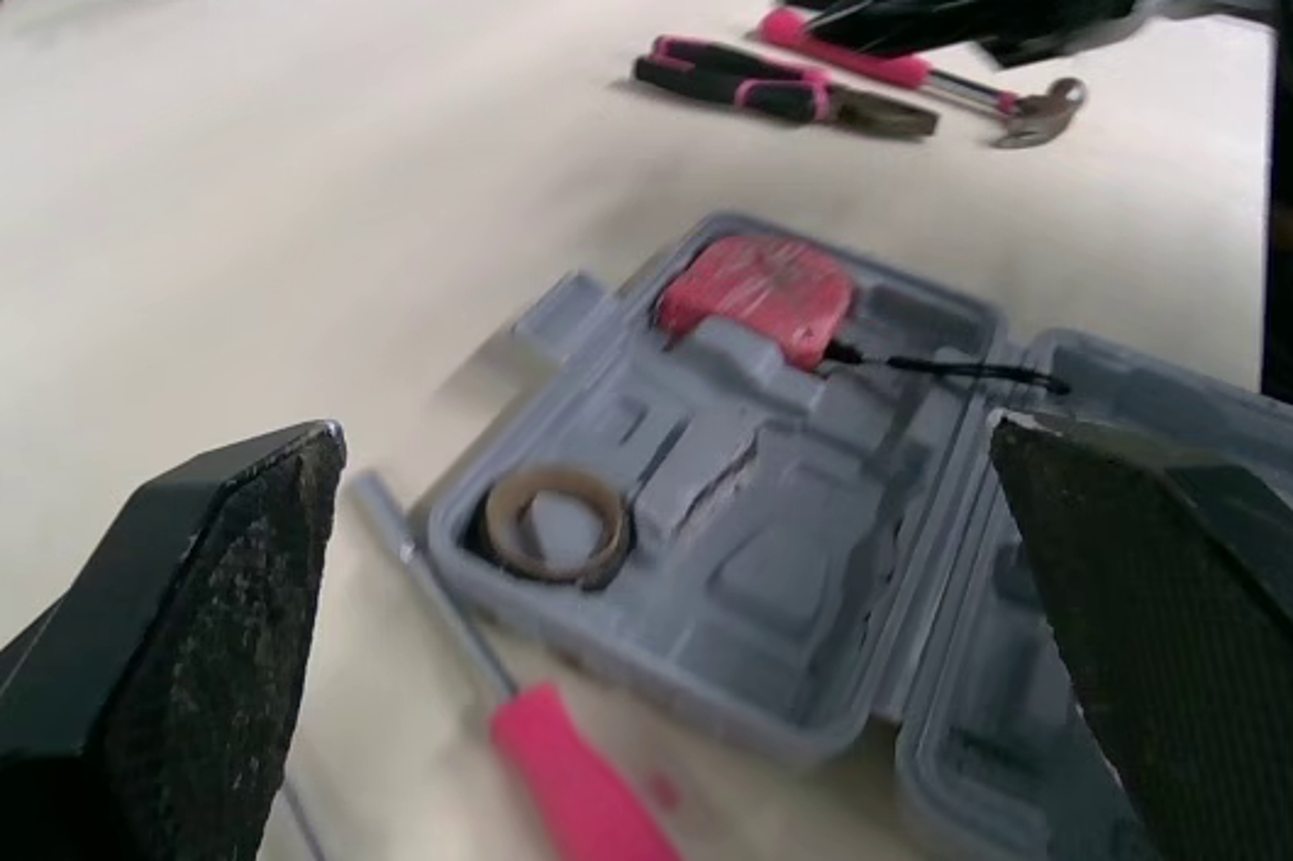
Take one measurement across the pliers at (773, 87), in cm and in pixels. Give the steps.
True size ≈ 14.5 cm
Opposite edges: (644, 56), (935, 127)
Size in pixels = √((935 − 644)² + (127 − 56)²) = 300 px
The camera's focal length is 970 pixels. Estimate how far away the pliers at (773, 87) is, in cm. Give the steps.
Distance from the camera = focal length × true size ÷ size in pixels = 970 × 14.5 ÷ 300 = 46.9 cm
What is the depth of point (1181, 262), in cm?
40.3
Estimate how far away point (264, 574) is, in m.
0.080
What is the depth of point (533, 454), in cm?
26.5
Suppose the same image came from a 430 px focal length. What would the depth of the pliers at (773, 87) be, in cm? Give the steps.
Distance from the camera = focal length × true size ÷ size in pixels = 430 × 14.5 ÷ 300 = 20.8 cm
